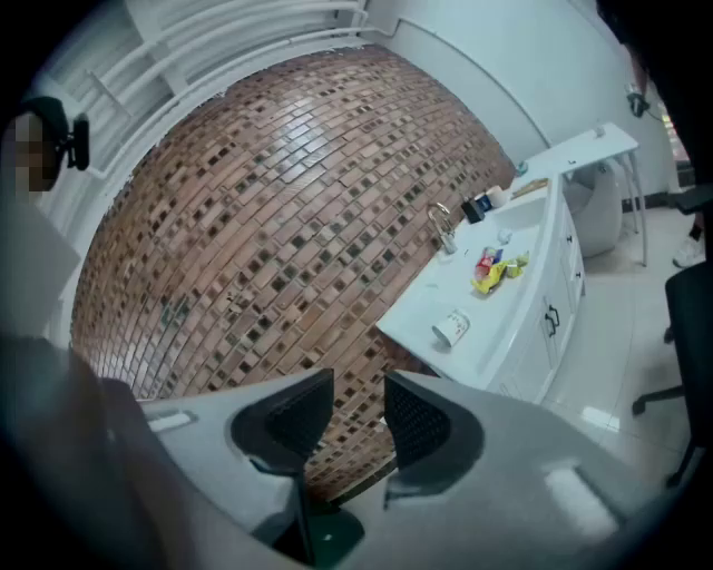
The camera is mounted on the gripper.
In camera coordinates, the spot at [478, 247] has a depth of 67.7 cm.
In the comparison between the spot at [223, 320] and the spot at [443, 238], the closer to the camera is the spot at [223, 320].
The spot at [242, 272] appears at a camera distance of 58.0 cm.
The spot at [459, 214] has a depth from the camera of 82.1 cm.
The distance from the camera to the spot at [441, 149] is 79.9 cm.
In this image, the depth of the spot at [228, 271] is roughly 56.7 cm.
